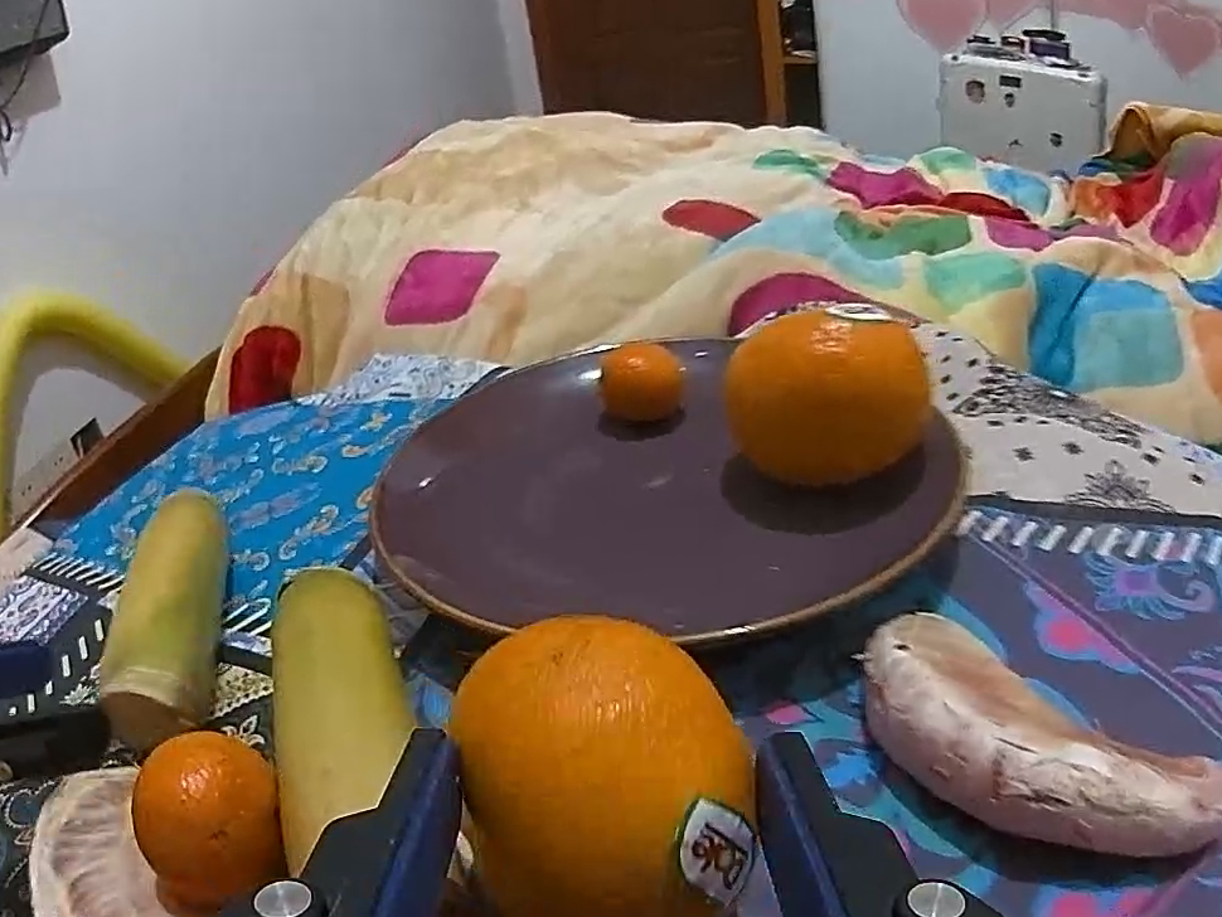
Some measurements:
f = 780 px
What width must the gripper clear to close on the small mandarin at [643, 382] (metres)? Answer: About 0.031 metres
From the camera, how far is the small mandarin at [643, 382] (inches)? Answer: About 11.2 inches
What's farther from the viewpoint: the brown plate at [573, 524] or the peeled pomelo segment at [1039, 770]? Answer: The brown plate
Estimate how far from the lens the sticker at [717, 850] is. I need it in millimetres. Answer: About 106 millimetres
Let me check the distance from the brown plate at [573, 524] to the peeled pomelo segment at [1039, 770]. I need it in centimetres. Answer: About 16.2 centimetres
